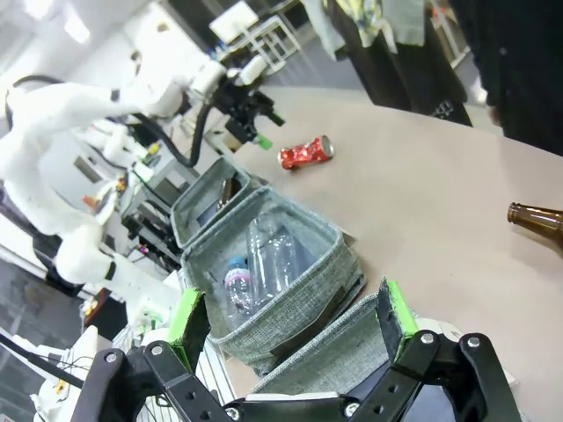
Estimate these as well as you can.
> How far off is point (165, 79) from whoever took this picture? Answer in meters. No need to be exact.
0.58 m
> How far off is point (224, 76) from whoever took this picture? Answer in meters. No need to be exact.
0.60 m
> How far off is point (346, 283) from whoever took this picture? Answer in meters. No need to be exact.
0.42 m
